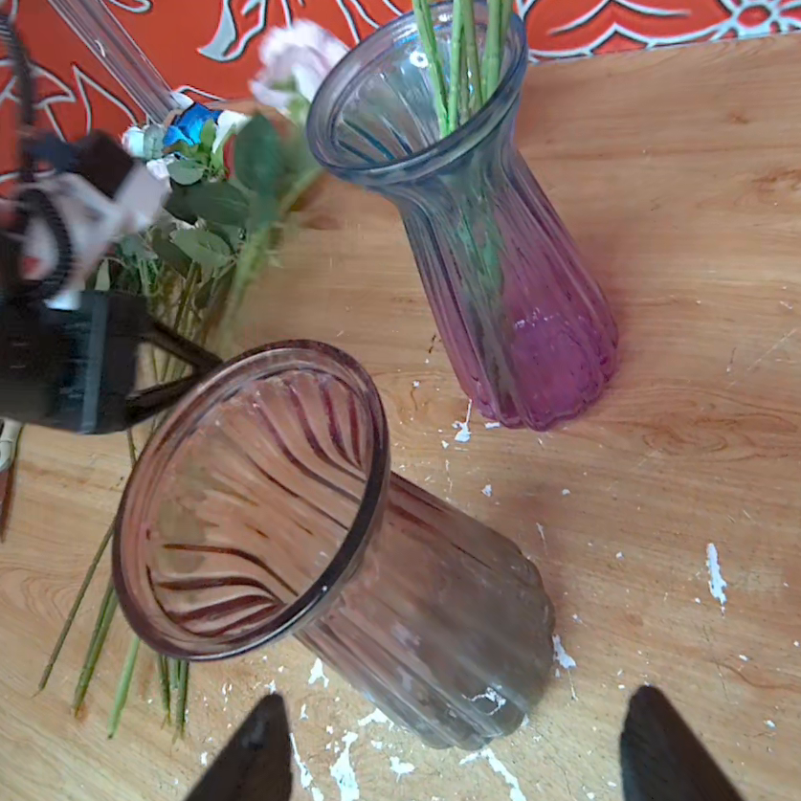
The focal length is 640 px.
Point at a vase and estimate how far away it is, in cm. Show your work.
Pixel: (523, 319)
Edge pixels: (396, 20), (521, 425)
Size in the image = sqrt((521 - 396)^2 + (425 - 20)^2) = 424 px
Actual size ≈ 22.2 cm
Distance = focal length * actual size / size in the image = 640 * 22.2 / 424 = 33.5 cm
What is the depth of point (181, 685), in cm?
41.6
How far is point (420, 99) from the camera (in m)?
0.31
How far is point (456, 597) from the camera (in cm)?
26.3
